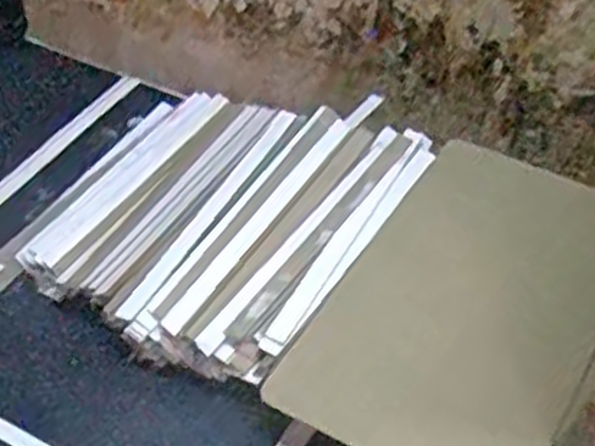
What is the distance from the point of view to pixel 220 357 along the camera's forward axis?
0.486 meters

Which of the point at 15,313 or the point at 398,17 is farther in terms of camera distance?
the point at 398,17

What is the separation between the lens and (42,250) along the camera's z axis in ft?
1.871

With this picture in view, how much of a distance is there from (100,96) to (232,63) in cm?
12.7

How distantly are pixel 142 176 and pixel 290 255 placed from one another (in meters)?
0.147

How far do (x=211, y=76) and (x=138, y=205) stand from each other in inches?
9.17

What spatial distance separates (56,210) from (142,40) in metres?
0.248

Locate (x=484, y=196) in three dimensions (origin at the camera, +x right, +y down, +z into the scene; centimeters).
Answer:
(12.8, -1.7, 61.4)

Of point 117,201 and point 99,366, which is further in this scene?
point 117,201

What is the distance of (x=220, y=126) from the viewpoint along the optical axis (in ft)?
2.141

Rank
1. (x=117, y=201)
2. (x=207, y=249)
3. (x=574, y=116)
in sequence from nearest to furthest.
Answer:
(x=207, y=249), (x=117, y=201), (x=574, y=116)

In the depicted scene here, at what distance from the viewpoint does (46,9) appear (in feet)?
2.678

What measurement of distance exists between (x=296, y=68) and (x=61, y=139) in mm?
207

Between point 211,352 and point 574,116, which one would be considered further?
point 574,116

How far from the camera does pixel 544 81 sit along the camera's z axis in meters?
0.665

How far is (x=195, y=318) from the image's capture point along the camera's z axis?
1.635 ft

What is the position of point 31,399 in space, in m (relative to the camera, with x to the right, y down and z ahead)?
(-0.158, 0.104, 0.500)

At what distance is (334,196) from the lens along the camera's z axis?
0.571 meters

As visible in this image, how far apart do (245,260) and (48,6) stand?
416mm

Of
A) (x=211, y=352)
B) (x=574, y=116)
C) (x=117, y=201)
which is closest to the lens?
(x=211, y=352)

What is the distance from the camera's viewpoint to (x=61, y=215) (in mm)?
598

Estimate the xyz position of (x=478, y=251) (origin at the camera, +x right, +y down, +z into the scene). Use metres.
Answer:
(0.123, 0.020, 0.609)

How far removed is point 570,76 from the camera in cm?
65.5
